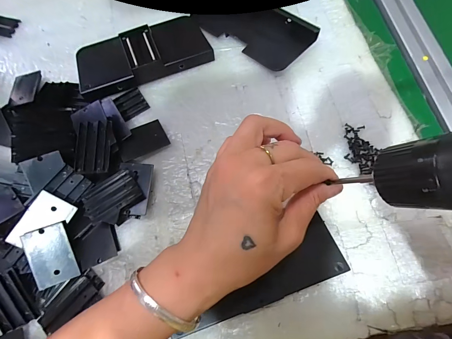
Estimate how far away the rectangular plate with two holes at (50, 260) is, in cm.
25.5
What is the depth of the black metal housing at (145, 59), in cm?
33.7
